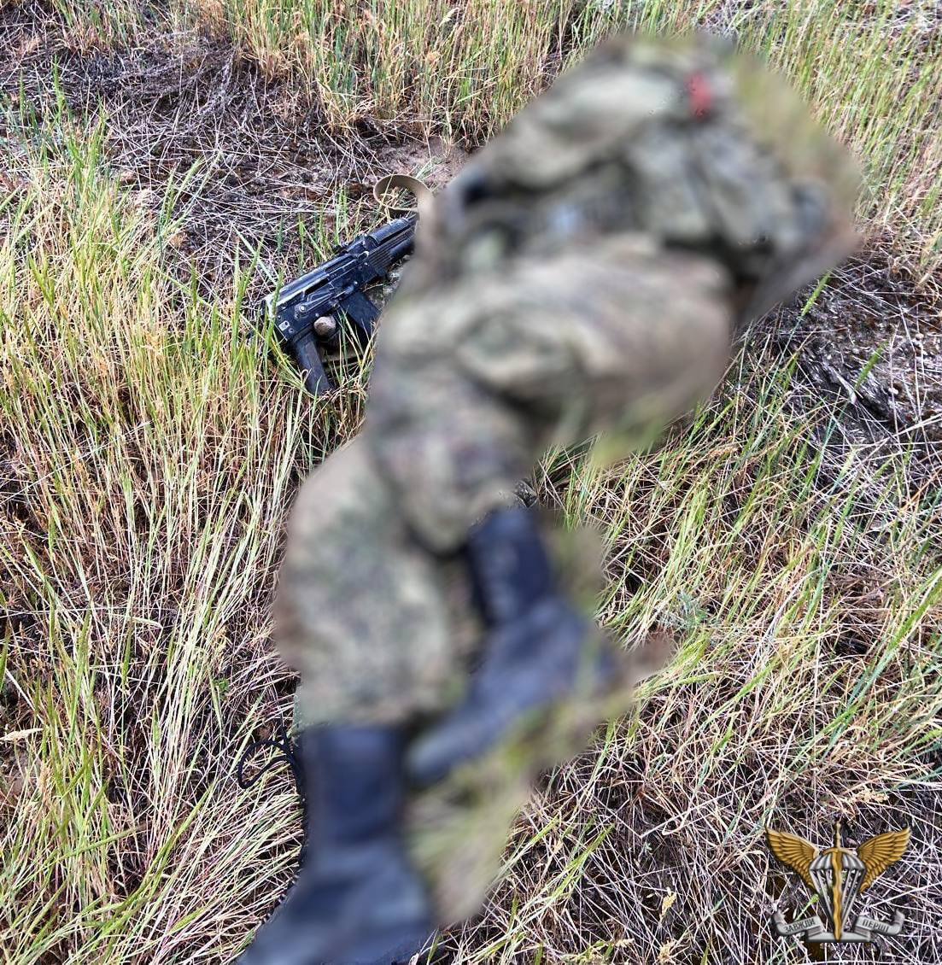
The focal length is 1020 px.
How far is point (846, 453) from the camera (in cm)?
167.7
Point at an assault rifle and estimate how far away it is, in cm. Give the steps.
Location: (336, 297)
Edges: (290, 353), (408, 214)
Size in the image = √((408 - 290)² + (353 - 214)²) = 182 px
Physical size ≈ 30.0 cm
Depth = focal length · physical size / size in the image = 1020 · 30.0 / 182 = 168.1 cm
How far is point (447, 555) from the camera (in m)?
0.539
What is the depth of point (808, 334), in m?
1.751
